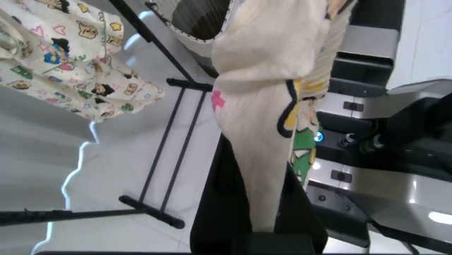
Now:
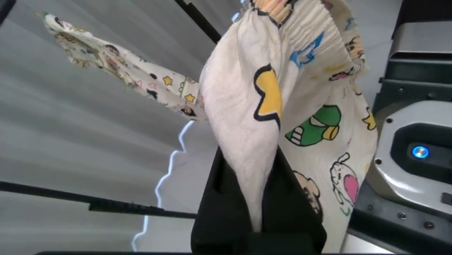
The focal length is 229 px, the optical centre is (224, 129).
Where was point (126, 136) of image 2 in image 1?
[14, 127]
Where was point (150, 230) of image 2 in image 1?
[56, 236]
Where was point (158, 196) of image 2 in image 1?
[66, 196]
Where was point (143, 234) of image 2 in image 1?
[46, 242]
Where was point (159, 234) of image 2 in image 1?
[70, 238]
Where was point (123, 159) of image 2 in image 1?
[11, 156]
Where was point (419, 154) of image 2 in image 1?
[316, 138]
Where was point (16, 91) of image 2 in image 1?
out of view
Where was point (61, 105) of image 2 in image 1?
out of view
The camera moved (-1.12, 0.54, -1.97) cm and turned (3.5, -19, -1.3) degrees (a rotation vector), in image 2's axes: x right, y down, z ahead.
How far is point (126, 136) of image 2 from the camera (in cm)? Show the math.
Same point in image 1: (14, 127)
Lens distortion: small
With the camera's turn undone = (14, 127) rotated by (-3.5, 19, 1.3) degrees = (124, 137)
Parallax in x = 124 − 126 = -2 px, too small to triangulate
Depth by eye ≈ 132.3 cm
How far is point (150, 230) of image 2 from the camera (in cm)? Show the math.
Same point in image 1: (56, 236)
Lens distortion: small
With the camera's turn undone = (56, 236) rotated by (-3.5, 19, 1.3) degrees = (148, 232)
Parallax in x = 148 − 150 = -2 px, too small to triangulate
Depth by eye ≈ 148.7 cm
